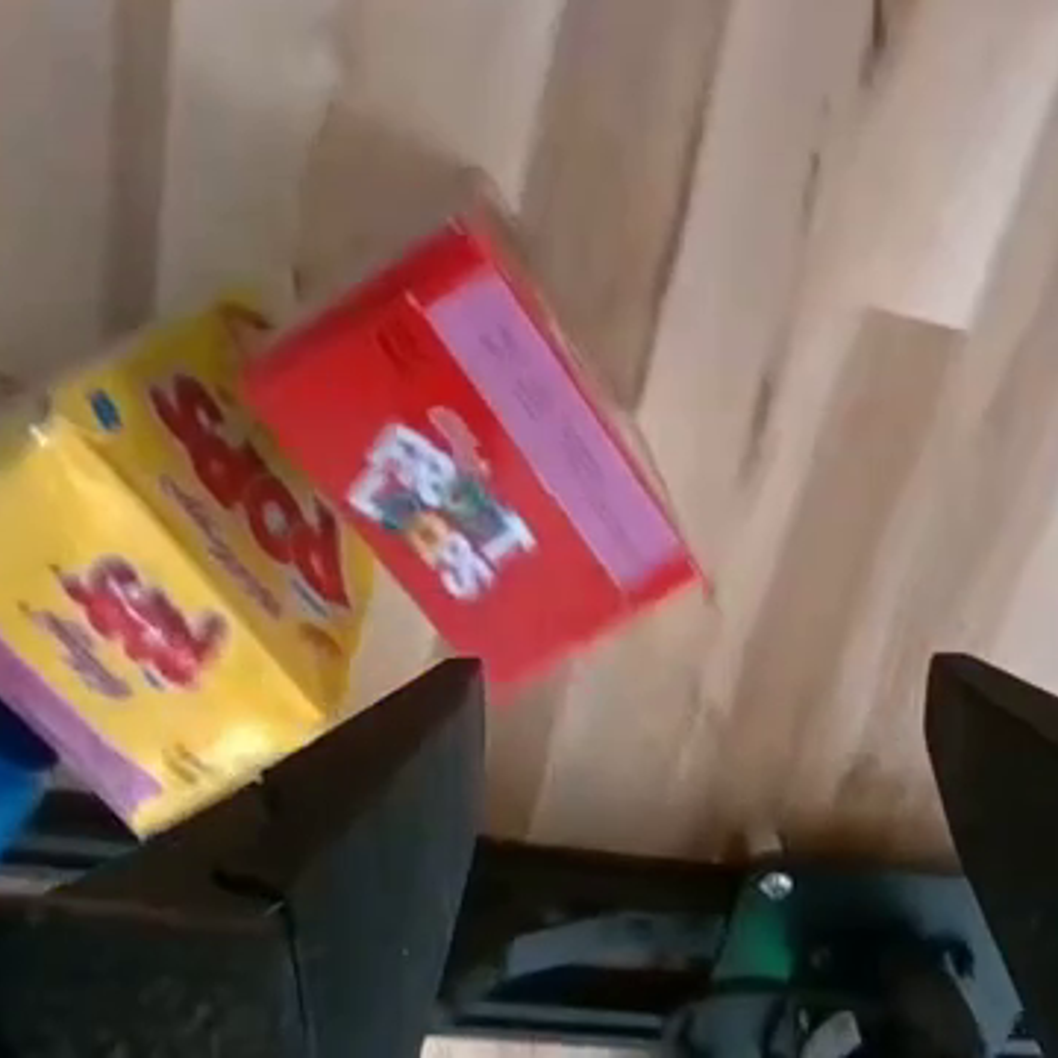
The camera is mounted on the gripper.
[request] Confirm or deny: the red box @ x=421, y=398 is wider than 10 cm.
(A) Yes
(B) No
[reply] B
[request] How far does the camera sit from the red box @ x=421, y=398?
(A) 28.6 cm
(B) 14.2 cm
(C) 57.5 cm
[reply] B
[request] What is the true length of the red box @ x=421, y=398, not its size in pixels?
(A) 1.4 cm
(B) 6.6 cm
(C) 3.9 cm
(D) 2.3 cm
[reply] B
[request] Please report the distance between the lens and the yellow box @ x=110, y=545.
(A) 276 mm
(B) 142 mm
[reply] B
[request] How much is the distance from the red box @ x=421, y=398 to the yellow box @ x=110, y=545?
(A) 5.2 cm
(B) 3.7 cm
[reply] A
